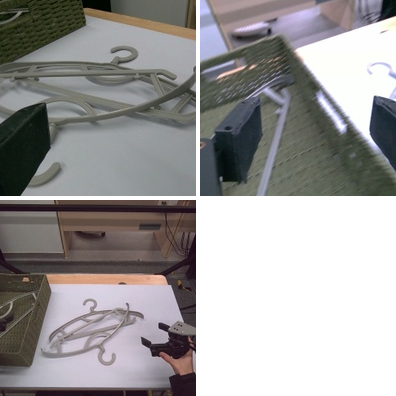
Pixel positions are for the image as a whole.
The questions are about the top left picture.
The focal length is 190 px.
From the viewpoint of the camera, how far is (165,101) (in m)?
0.292

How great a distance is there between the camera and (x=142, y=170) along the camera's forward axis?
0.221m

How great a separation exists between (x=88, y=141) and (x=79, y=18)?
1.289 ft

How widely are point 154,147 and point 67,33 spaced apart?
406 mm

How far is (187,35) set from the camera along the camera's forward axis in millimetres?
455

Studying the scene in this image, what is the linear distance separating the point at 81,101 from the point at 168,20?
143.5 cm

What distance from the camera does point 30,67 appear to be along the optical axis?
0.413 meters

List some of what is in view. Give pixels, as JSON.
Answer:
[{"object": "hangers", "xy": [98, 90]}]

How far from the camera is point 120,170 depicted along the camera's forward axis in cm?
22.6

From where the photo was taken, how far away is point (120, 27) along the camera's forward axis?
521 millimetres

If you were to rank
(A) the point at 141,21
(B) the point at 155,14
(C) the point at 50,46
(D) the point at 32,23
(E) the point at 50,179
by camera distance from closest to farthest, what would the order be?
(E) the point at 50,179 < (D) the point at 32,23 < (C) the point at 50,46 < (A) the point at 141,21 < (B) the point at 155,14

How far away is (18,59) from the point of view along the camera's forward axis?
0.470m

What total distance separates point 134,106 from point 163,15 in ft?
4.737

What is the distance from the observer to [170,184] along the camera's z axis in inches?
7.97

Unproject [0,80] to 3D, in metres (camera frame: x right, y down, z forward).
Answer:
(-0.193, -0.036, 0.414)

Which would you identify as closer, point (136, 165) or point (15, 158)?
point (15, 158)

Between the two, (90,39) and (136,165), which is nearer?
(136,165)

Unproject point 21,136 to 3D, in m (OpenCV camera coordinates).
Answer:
(-0.028, 0.014, 0.075)
